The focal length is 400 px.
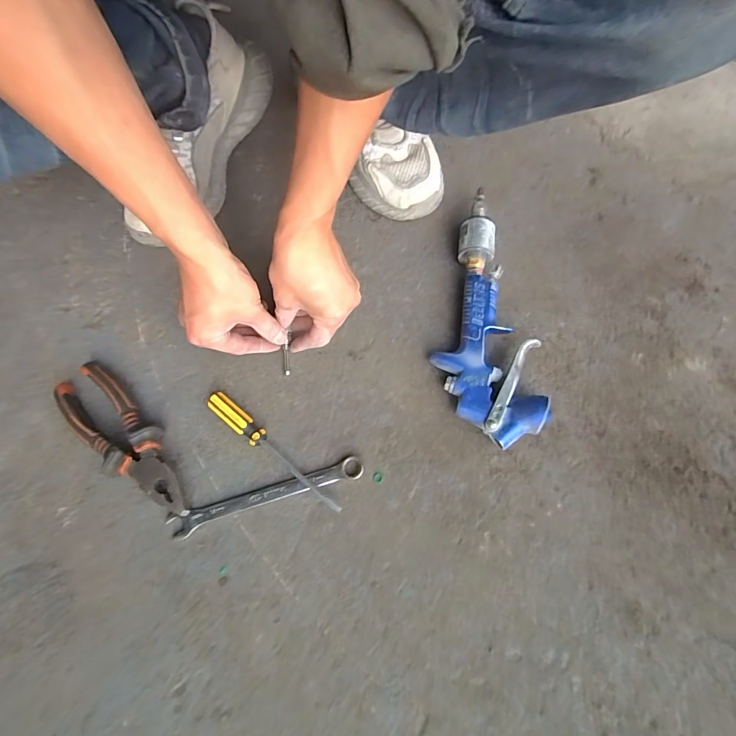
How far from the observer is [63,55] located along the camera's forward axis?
0.218 metres

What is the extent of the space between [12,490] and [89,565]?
115mm

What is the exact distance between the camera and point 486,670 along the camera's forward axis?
1.050 feet

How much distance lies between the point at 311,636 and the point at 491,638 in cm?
14.8

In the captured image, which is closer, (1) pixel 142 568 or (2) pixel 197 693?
(2) pixel 197 693

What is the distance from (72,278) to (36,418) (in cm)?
17.0

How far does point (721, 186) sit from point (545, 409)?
1.225 ft

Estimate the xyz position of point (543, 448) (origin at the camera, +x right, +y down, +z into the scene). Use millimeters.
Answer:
(166, 76, 380)

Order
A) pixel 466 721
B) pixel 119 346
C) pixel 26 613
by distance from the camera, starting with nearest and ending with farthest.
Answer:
pixel 466 721
pixel 26 613
pixel 119 346

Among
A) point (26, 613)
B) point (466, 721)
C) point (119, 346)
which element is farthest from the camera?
point (119, 346)

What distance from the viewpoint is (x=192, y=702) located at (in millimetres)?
321

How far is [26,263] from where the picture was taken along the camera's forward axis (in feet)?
1.595

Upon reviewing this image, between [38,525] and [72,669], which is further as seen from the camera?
[38,525]

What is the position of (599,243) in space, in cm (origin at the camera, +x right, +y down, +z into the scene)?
(26.4, -14.2, 45.7)

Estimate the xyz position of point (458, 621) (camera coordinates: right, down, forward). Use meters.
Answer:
(0.075, 0.210, 0.332)

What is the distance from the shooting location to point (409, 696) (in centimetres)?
31.7

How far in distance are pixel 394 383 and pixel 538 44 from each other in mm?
280

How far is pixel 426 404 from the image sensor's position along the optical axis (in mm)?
402

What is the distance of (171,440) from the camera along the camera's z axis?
399 mm

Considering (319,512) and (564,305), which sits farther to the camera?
(564,305)

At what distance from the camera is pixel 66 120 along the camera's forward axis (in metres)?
0.234

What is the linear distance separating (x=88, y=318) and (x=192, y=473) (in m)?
0.229

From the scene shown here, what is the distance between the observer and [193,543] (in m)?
0.363
